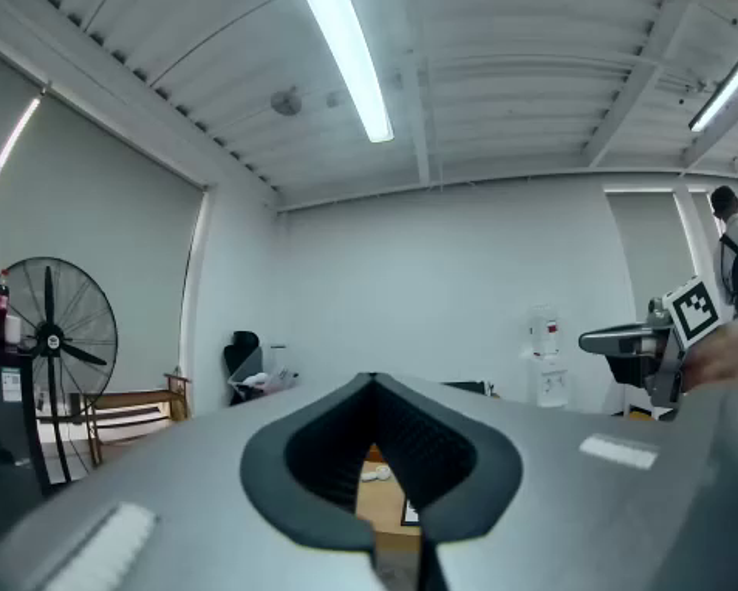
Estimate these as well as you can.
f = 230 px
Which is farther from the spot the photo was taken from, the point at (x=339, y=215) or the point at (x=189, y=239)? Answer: The point at (x=339, y=215)
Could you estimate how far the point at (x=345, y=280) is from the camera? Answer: 2.59 m
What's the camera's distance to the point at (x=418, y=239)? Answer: 2.42 m
